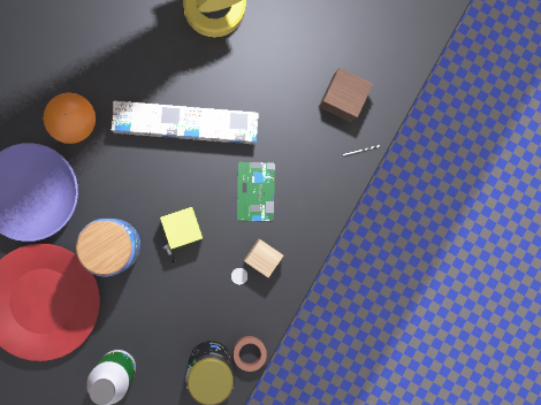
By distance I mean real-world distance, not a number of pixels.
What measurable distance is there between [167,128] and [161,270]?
0.207 m

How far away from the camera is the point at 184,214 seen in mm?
1090

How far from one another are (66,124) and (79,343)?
30.9 cm

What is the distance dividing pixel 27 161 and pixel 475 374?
4.782 ft

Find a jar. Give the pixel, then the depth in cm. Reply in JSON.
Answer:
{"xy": [210, 373], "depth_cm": 98.8}

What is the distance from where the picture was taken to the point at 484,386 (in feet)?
6.981

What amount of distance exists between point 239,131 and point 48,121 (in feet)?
0.869

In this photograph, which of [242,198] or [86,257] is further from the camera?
[242,198]

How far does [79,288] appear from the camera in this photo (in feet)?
3.654

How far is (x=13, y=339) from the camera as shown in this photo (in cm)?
110.1

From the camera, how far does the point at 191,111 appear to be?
110.3cm

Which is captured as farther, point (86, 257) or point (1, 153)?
point (1, 153)

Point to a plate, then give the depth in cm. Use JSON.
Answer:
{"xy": [39, 302], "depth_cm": 111.3}

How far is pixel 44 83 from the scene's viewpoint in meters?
1.126

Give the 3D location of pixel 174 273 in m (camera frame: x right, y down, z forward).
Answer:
(-0.140, 0.103, 1.133)

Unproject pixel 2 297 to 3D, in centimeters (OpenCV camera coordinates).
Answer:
(-38.1, 13.5, 110.6)

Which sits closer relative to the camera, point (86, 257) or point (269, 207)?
point (86, 257)

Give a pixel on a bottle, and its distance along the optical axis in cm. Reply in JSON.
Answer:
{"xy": [111, 377], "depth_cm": 98.6}

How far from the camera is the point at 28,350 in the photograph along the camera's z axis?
110.0 centimetres

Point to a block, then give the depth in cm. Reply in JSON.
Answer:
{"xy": [181, 228], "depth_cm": 108.9}

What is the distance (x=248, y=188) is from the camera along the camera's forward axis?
1.144 metres
